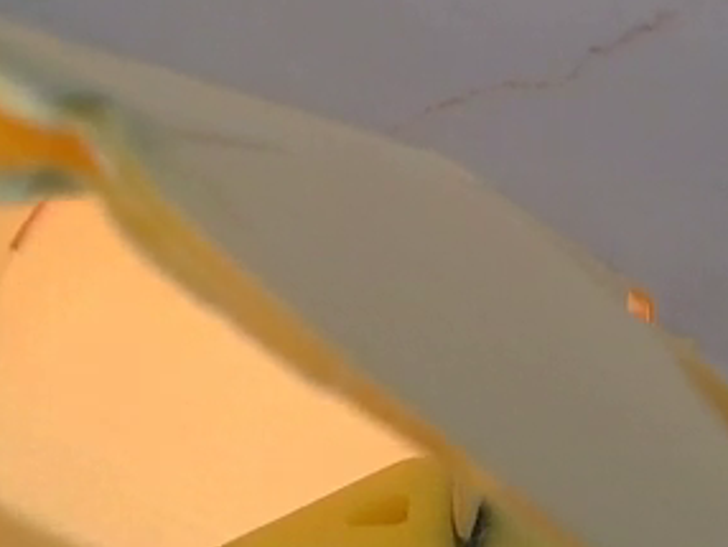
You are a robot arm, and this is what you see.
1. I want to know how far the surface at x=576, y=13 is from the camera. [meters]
The surface at x=576, y=13 sits about 0.205 meters away.
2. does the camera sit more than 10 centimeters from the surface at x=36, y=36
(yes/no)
yes
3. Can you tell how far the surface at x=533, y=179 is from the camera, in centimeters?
20.3 centimeters from the camera.
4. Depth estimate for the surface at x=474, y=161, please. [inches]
8.2 inches or so.
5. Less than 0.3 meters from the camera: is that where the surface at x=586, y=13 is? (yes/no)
yes
